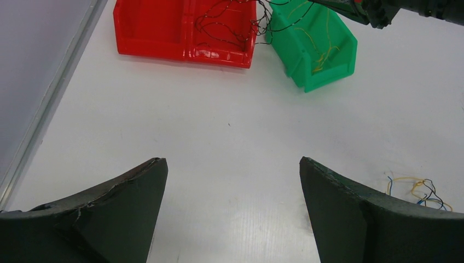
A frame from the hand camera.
find the forward offset of the red double bin seen at <164, 29> from the fingertips along the approach axis
The forward offset of the red double bin seen at <164, 29> from the gripper's fingertips along the approach axis is 15.2 inches.

Am I, at my fingertips, closer than 20 inches to the green plastic bin seen at <308, 73>? Return a boolean.
True

how much do we shift the wrist sideways to center the fingers on the red double bin seen at <164, 29>
Measured left/right from the fingertips, the red double bin seen at <164, 29> sits 5.7 inches left.

